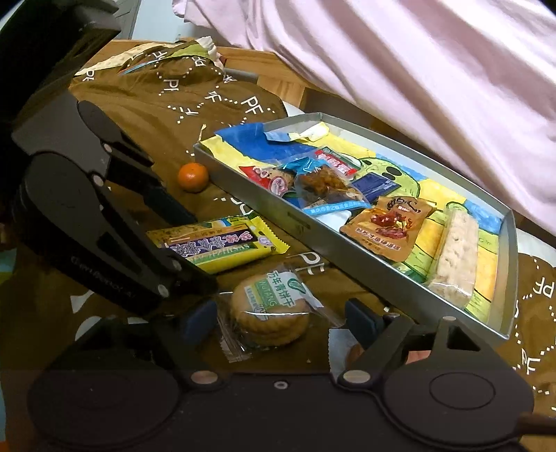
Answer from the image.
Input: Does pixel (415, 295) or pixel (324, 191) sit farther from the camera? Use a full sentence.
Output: Out of pixel (415, 295) and pixel (324, 191), the one further from the camera is pixel (324, 191).
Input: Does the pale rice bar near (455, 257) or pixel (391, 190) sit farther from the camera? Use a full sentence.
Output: Out of the pale rice bar near (455, 257) and pixel (391, 190), the one further from the camera is pixel (391, 190).
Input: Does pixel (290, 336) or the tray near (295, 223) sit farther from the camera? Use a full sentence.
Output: Out of pixel (290, 336) and the tray near (295, 223), the one further from the camera is the tray near (295, 223).
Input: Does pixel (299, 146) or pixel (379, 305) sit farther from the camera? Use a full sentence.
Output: Out of pixel (299, 146) and pixel (379, 305), the one further from the camera is pixel (299, 146).
